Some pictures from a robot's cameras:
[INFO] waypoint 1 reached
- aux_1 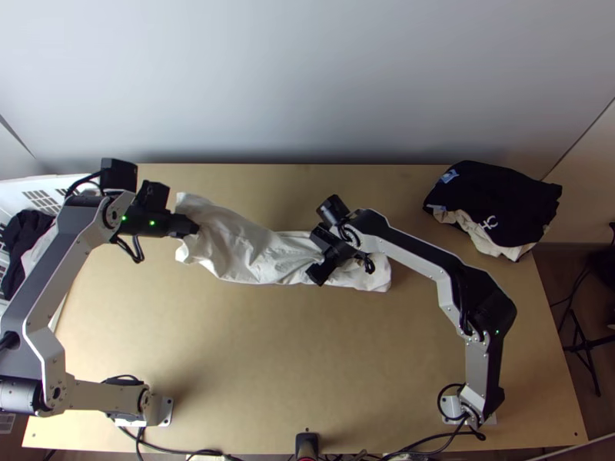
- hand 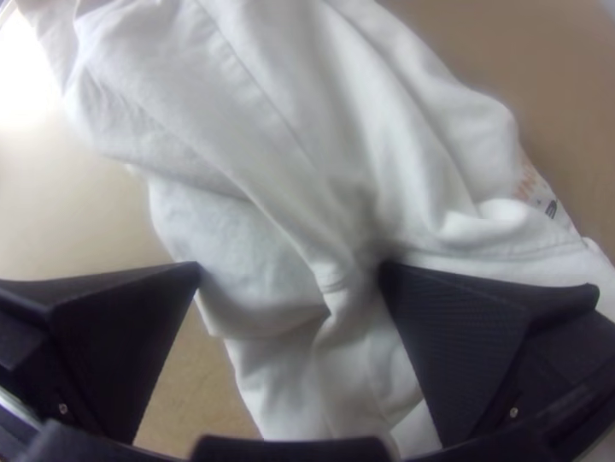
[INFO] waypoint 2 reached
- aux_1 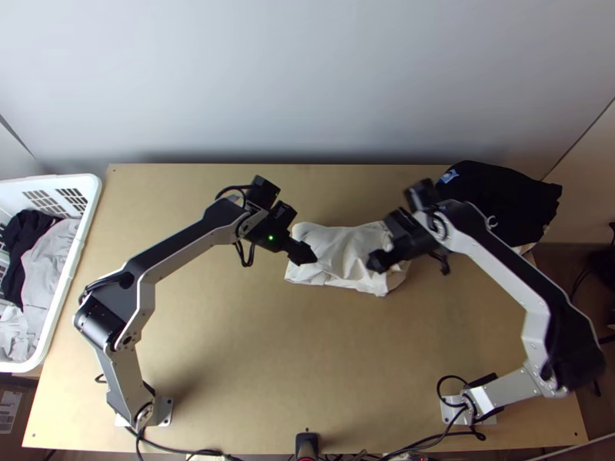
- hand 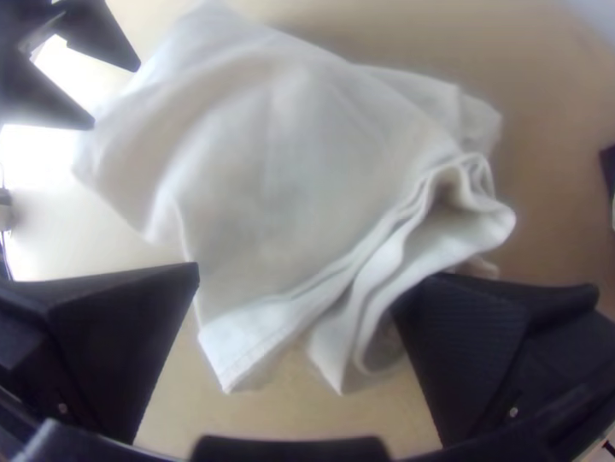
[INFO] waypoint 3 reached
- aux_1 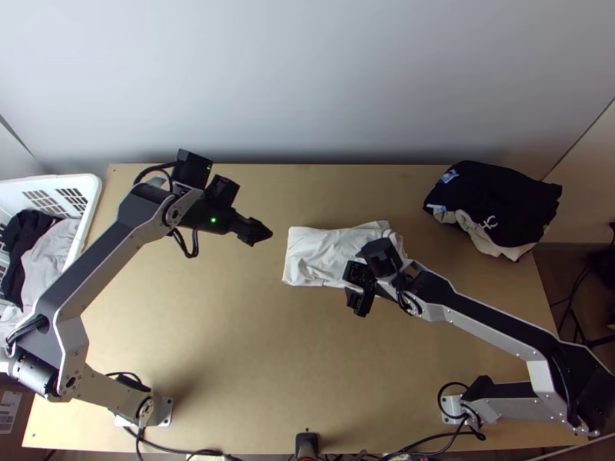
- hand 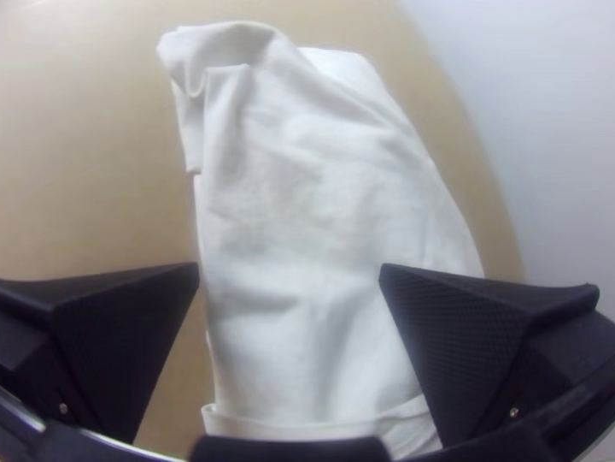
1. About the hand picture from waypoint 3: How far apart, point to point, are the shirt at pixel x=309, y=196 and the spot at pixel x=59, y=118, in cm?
17.2 cm
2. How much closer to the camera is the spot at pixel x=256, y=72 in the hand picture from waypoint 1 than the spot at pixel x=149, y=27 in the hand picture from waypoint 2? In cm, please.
17.0 cm
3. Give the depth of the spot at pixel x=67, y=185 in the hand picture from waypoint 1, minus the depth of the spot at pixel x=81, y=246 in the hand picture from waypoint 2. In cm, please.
-13.3 cm
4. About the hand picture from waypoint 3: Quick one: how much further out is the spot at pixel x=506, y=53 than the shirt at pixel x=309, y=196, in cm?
24.2 cm
